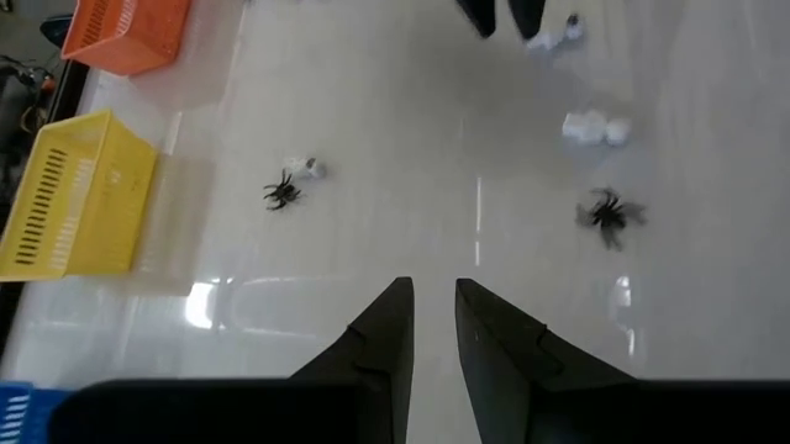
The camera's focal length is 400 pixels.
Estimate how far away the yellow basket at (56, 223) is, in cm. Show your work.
Real size ≈ 12.3 cm
Edge pixels: (20, 187), (141, 216)
Apparent size = sqrt((141 - 20)^2 + (216 - 187)^2) = 124 px
Depth = focal length * real size / apparent size = 400 * 12.3 / 124 = 39.7 cm
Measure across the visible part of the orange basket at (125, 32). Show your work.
Real size ≈ 12.1 cm
Edge pixels: (67, 37), (180, 37)
Apparent size = 180 - 67 = 113 px
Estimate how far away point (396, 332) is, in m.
0.073
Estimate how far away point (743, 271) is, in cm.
18.3
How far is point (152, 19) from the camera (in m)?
0.403
